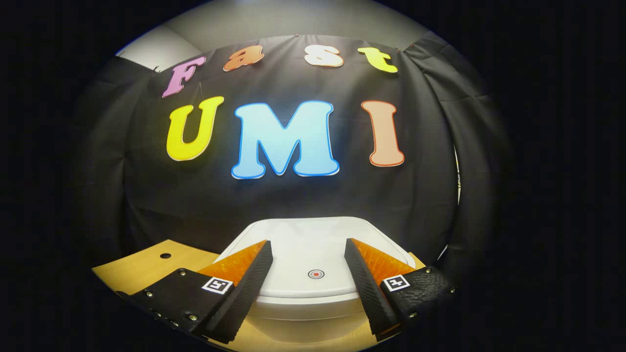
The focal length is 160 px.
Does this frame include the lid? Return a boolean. true
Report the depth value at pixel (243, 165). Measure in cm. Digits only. 47.0
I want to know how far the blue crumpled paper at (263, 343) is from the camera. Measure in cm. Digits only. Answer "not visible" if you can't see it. not visible
